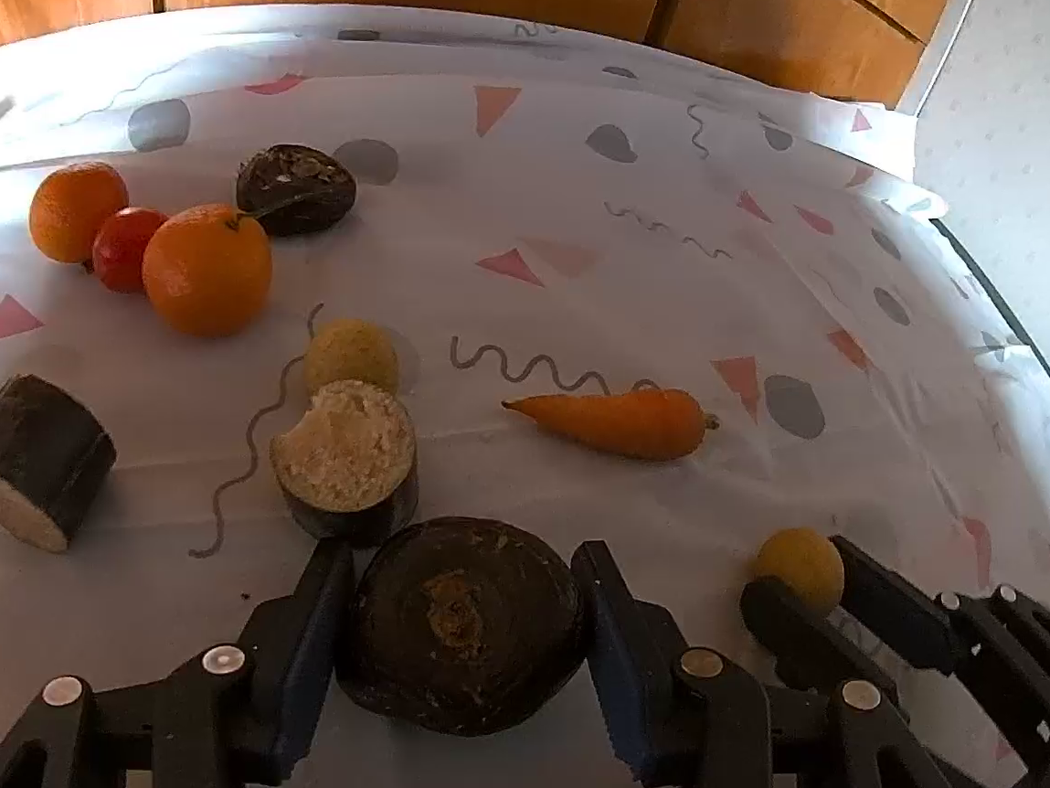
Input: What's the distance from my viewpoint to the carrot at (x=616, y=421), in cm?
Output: Roughly 15.3 cm.
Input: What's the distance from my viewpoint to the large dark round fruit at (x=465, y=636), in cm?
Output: Roughly 9.6 cm.
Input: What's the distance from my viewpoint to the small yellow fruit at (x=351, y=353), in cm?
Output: Roughly 14.1 cm.
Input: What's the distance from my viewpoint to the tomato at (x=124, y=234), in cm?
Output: Roughly 14.7 cm.
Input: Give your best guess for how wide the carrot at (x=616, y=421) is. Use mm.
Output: It measures about 17 mm.
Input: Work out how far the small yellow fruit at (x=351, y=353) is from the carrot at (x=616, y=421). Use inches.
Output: The distance is about 2.9 in.
